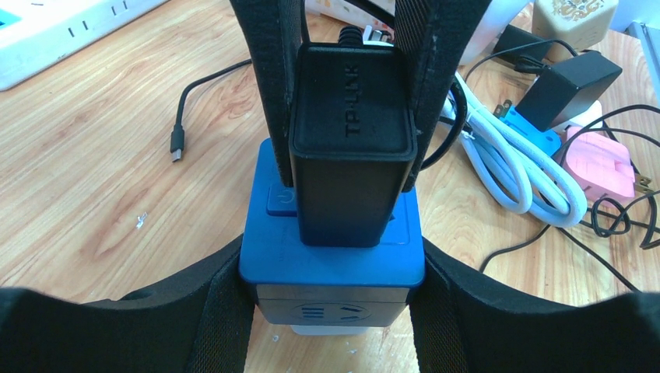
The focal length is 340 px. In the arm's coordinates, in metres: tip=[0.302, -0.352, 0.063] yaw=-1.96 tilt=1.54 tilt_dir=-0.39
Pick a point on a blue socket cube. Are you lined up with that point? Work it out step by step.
Blue socket cube: pixel (335, 260)
Going straight down, the gripper lands at: (334, 231)
Gap right in the picture ≈ -0.003 m
Gap up in the picture ≈ -0.032 m
Picture right, in the arm's axes = (cos(yaw), sin(yaw)) = (cos(-1.96), sin(-1.96)) = (-0.379, -0.925)
Picture up, in the arm's axes = (-sin(yaw), cos(yaw)) = (0.925, -0.379)
Move = gap right * picture right + gap up * picture up = -0.003 * (-0.379, -0.925) + (-0.032) * (0.925, -0.379) = (-0.028, 0.015) m
Goal = tip + move = (0.302, -0.352) + (-0.028, 0.015) = (0.274, -0.337) m
Length of the move = sqrt((-0.028)^2 + 0.015^2) = 0.032 m
Lined up (within 0.02 m)? 0.032 >= 0.02, so no
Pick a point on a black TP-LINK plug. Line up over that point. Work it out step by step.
Black TP-LINK plug: pixel (352, 140)
Going straight down, the gripper lands at: (334, 231)
Gap right in the picture ≈ -0.006 m, ignoring height (the point only appears right of the landing spot because of the viewpoint)
Gap up in the picture ≈ -0.028 m, ignoring height (the point only appears above the landing spot because of the viewpoint)
Picture right, in the arm's axes = (cos(yaw), sin(yaw)) = (cos(-1.96), sin(-1.96)) = (-0.379, -0.925)
Picture up, in the arm's axes = (-sin(yaw), cos(yaw)) = (0.925, -0.379)
Move = gap right * picture right + gap up * picture up = -0.006 * (-0.379, -0.925) + (-0.028) * (0.925, -0.379) = (-0.024, 0.016) m
Goal = tip + move = (0.302, -0.352) + (-0.024, 0.016) = (0.278, -0.336) m
Length of the move = sqrt((-0.024)^2 + 0.016^2) = 0.029 m
Already lined up (within 0.02 m)? 0.029 >= 0.02, so no
